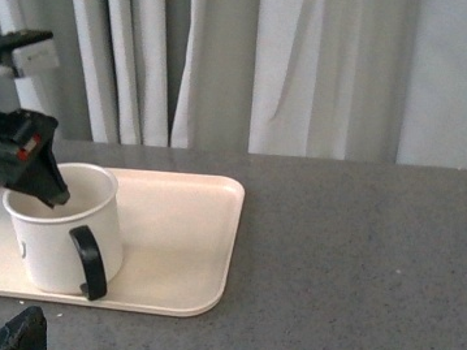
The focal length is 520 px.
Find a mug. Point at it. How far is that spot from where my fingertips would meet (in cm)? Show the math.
Where the fingertips would meet: at (259, 324), depth ~ 10.0 cm
Mug: at (69, 241), depth ~ 42.0 cm
Ahead = object depth - fingertip depth = 42.0 - 10.0 = 32.0 cm
Right of the fingertips ~ -12.9 cm
Down from the fingertips ~ 0.5 cm
Distance = sqrt(ahead**2 + right**2 + down**2) = sqrt(32.0**2 + (-12.9)**2 + 0.5**2) = 34.5 cm
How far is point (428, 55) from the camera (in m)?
0.57
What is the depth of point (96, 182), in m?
0.48
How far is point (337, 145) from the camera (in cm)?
66.3
